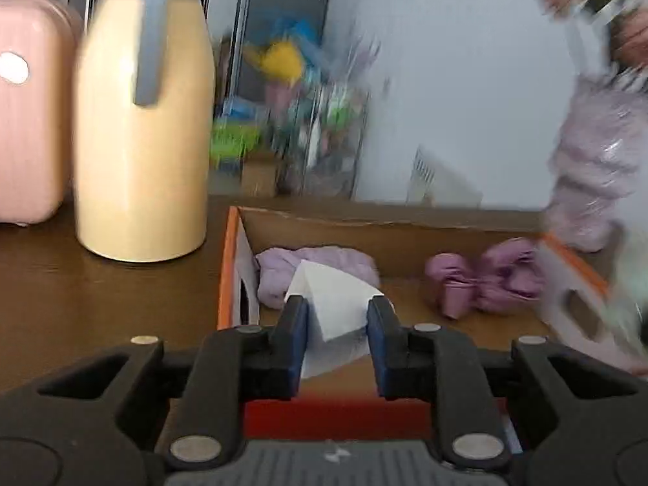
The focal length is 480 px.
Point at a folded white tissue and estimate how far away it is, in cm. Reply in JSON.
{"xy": [333, 303], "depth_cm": 15.1}
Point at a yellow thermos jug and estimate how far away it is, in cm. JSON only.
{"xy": [143, 137], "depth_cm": 39.0}
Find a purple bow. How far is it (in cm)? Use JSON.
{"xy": [485, 274], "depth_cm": 44.7}
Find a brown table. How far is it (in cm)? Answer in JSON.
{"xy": [84, 306], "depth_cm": 35.4}
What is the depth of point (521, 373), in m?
0.085
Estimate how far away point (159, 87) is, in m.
0.366
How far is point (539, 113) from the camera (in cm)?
106.0
